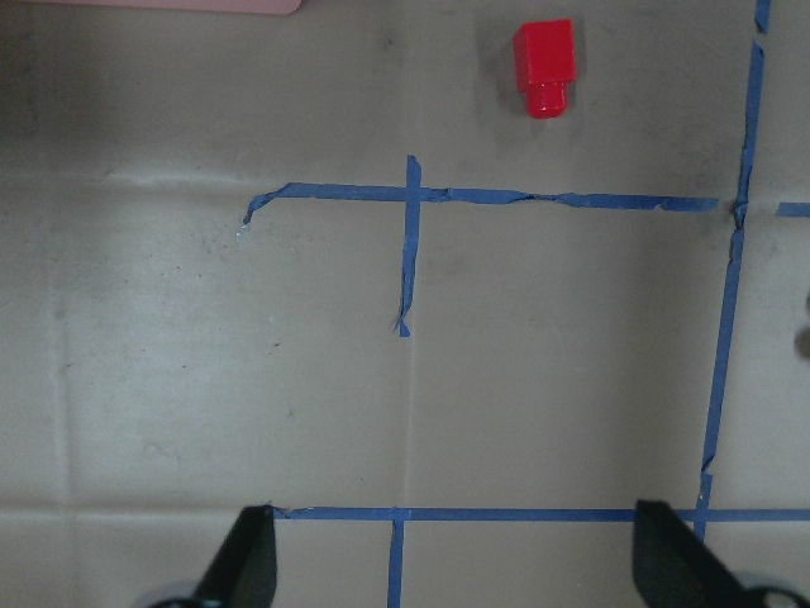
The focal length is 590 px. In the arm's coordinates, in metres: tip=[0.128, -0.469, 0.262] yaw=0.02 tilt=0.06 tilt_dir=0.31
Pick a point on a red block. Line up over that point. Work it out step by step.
Red block: at (546, 67)
Where the gripper would land: (405, 348)
Error right in the image: about 0.092 m
Error up in the image: about 0.185 m
Image right, in the arm's axes = (cos(yaw), sin(yaw)) = (cos(0.02), sin(0.02)) = (1.000, 0.020)
Image up, in the arm's axes = (-sin(yaw), cos(yaw)) = (-0.020, 1.000)
Move = error right * image right + error up * image up = 0.092 * (1.000, 0.020) + 0.185 * (-0.020, 1.000) = (0.088, 0.187) m
New position = tip + move = (0.128, -0.469) + (0.088, 0.187) = (0.216, -0.282) m
Length of the move = sqrt(0.088^2 + 0.187^2) = 0.207 m
Lined up before the move (within 0.02 m)? 0.207 >= 0.02, so no
